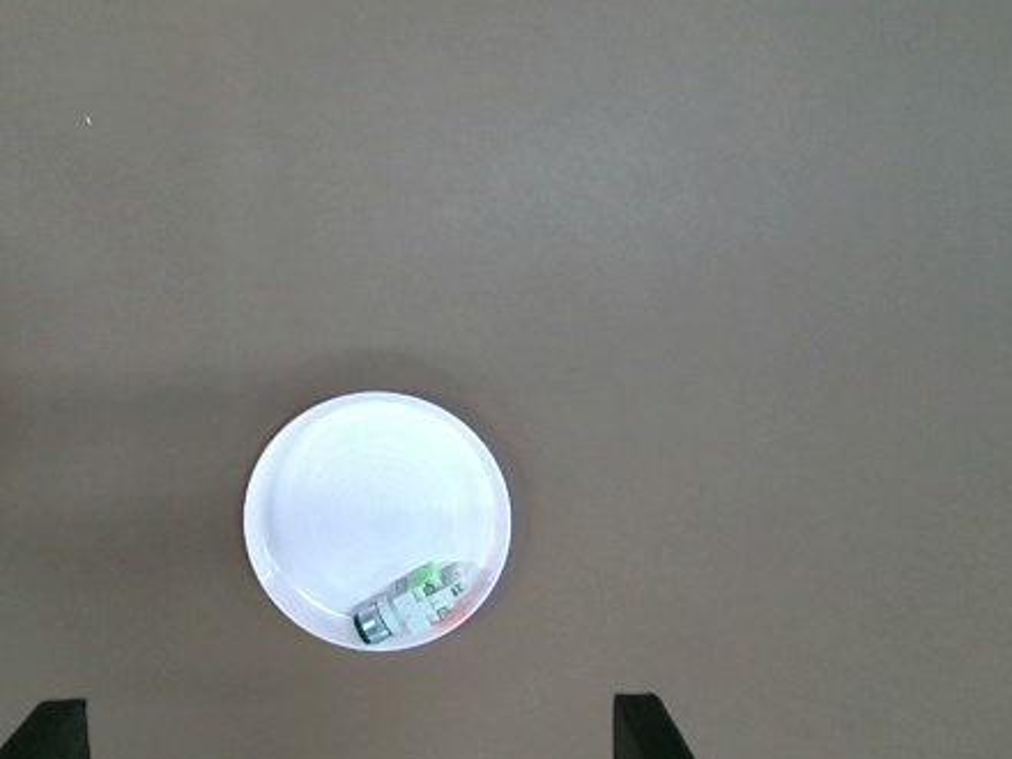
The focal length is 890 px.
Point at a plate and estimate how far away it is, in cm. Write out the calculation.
Pixel: (376, 484)
Opposite edges: (244, 520), (509, 520)
Size in pixels = 509 - 244 = 265 px
True size ~ 18.4 cm
Depth = focal length * true size / size in pixels = 890 * 18.4 / 265 = 61.8 cm
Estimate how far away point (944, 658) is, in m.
0.641
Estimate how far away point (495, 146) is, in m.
0.593
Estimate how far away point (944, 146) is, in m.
0.589
